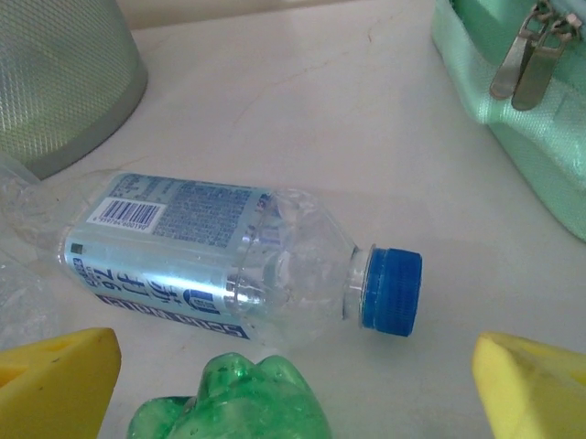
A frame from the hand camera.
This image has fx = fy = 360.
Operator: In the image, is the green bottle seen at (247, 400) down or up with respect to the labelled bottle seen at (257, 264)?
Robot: Down
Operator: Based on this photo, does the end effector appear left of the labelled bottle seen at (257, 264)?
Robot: No
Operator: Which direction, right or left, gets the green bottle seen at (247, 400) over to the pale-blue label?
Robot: Left
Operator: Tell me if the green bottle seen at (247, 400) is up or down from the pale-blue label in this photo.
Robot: Down
